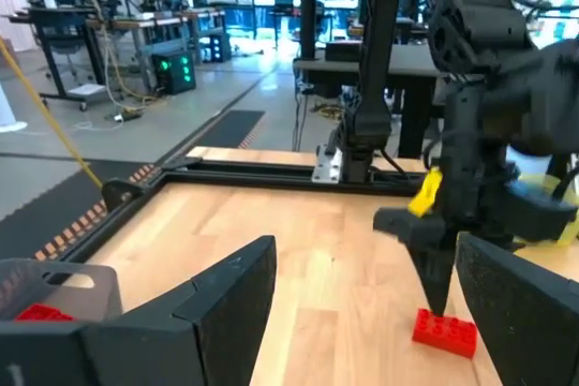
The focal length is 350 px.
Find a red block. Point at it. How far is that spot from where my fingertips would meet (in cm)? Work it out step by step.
Where the fingertips would meet: at (365, 257), depth ≈ 11.0 cm
Red block: at (445, 332), depth ≈ 36.2 cm
Ahead = object depth − fingertip depth = 36.2 − 11.0 = 25.2 cm
Right of the fingertips ≈ 10.8 cm
Down from the fingertips ≈ 12.4 cm
Total distance = √(ahead² + right² + down²) = √(25.2² + 10.8² + 12.4²) = 30.1 cm
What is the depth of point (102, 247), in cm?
49.1
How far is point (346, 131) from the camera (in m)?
0.592
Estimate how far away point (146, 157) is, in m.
2.794
